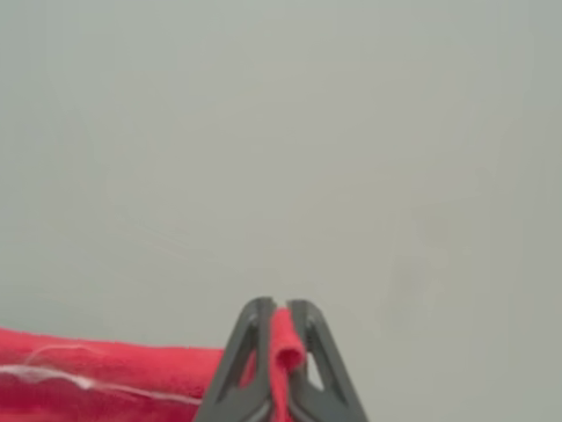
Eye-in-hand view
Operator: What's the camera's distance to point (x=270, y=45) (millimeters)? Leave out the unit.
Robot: 481
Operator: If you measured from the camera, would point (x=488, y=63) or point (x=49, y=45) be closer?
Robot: point (x=488, y=63)
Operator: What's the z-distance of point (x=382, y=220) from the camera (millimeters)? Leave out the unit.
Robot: 484
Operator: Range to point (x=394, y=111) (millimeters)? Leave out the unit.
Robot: 457
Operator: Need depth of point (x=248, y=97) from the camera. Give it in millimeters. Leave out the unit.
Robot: 501
